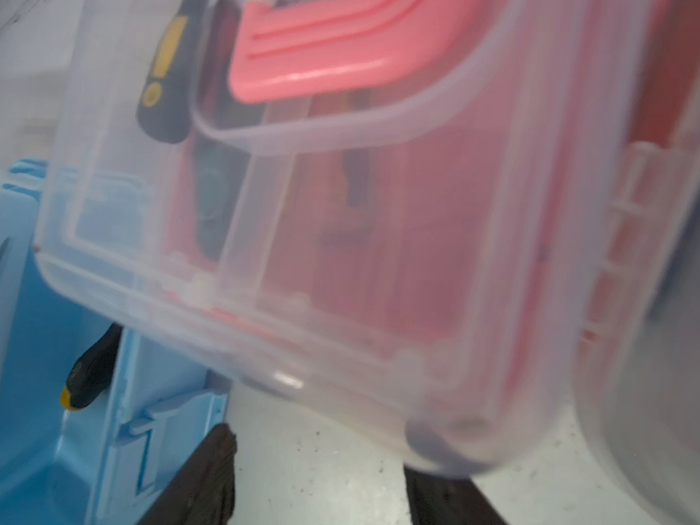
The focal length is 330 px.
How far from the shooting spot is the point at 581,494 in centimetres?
15.5

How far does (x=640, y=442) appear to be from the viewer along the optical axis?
0.15 meters

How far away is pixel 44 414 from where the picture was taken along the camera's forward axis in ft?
0.79

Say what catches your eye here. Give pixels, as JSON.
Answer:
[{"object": "pink box", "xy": [361, 247]}]

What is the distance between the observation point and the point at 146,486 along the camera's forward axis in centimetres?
17.3

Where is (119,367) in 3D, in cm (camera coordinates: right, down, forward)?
(-11.7, 5.0, 15.5)

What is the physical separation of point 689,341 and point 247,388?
0.22 metres

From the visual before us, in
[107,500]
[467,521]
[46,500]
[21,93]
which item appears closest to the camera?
[467,521]

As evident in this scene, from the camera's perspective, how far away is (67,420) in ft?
0.82

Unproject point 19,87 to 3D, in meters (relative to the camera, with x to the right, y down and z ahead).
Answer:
(-0.374, -0.184, 0.326)

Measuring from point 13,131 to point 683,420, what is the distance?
572mm

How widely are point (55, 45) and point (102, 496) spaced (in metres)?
0.41

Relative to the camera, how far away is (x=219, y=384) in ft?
0.69

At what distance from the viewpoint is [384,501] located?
0.18 meters

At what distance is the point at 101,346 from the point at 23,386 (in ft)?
0.23

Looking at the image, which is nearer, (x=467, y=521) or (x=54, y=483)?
(x=467, y=521)

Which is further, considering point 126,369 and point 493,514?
point 126,369

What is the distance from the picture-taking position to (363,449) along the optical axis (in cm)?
18.2
